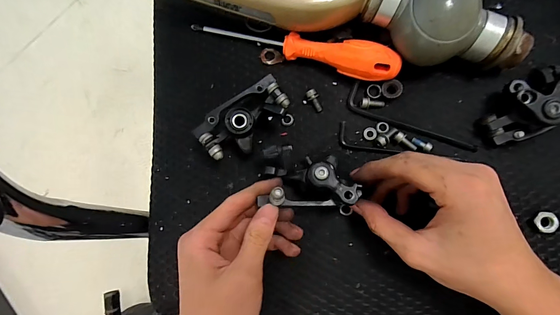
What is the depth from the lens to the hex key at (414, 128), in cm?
27.2
